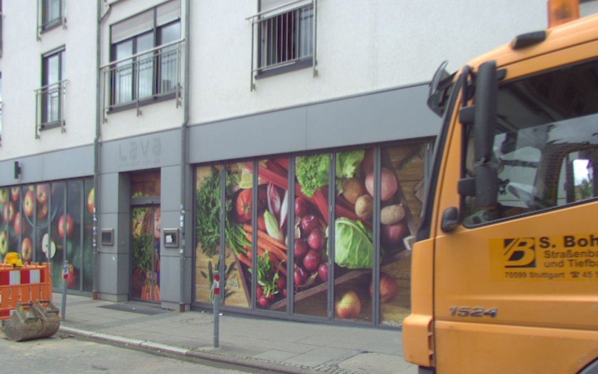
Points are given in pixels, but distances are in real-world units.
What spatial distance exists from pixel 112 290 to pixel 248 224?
14.3ft

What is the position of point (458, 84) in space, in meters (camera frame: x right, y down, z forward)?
(0.84, -0.53, 2.99)

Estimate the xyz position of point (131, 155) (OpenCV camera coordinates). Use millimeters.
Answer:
(-3954, -729, 12060)

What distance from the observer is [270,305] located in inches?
382

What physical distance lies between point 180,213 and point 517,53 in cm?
890

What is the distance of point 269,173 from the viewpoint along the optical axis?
390 inches

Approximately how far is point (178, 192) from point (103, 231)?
2.77 m

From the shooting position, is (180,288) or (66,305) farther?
(66,305)

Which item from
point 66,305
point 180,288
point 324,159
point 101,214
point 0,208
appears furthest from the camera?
point 0,208

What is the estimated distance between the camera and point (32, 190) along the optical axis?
14.9 metres

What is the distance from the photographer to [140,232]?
12422 mm

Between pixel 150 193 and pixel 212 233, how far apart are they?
2397 millimetres

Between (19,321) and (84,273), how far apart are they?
3642mm

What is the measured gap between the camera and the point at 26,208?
15.0 meters

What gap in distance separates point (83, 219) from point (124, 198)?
1702mm

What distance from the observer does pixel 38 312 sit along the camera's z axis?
814 cm

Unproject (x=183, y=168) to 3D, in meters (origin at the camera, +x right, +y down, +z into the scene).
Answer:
(-2.46, -0.38, 10.94)

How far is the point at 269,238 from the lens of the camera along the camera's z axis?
981 cm

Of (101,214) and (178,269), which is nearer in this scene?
(178,269)

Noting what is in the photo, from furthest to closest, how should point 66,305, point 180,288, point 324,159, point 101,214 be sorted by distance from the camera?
point 101,214 → point 66,305 → point 180,288 → point 324,159

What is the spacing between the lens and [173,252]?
11.1m

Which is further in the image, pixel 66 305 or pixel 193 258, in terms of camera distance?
pixel 66 305

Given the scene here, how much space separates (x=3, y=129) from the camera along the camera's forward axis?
52.3ft
